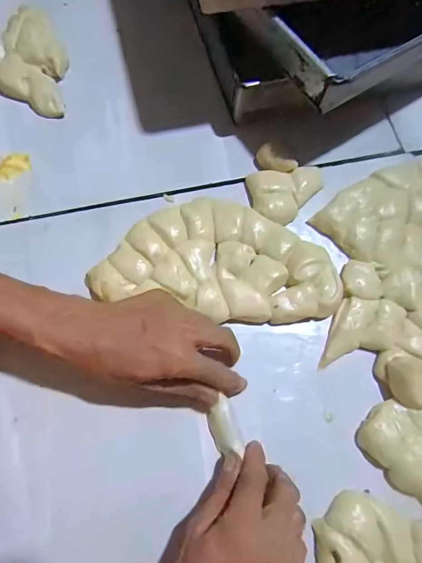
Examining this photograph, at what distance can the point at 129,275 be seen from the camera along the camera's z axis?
351 mm

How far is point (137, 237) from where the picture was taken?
0.362 metres

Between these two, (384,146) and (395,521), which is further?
(384,146)

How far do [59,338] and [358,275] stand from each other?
28.6 centimetres

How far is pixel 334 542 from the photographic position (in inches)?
11.40

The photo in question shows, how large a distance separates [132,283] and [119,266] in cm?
2.2

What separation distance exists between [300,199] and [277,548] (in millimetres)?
312

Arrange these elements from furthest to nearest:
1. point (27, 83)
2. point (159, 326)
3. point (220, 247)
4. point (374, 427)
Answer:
point (27, 83) → point (220, 247) → point (374, 427) → point (159, 326)

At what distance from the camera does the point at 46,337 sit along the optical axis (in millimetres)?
270

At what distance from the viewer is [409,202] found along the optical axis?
0.393 m

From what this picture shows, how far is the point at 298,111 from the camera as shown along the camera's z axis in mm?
402

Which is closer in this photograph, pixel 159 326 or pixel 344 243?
pixel 159 326

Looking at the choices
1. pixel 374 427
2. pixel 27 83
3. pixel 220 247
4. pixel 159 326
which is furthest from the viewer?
pixel 27 83

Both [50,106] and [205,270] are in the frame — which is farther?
[50,106]

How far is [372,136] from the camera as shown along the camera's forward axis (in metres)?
0.433

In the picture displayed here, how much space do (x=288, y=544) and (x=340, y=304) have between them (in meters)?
0.206

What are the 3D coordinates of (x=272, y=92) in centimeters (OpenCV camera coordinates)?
(6.5, -19.8, 38.6)

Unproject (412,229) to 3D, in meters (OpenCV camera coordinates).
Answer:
(0.213, -0.055, 0.386)

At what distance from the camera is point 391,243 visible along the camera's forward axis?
381mm

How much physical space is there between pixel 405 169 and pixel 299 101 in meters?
0.143

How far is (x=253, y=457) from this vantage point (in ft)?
0.975

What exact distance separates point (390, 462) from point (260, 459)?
0.386 feet

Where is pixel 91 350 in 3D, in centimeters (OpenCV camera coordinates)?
(-9.1, 5.2, 27.1)
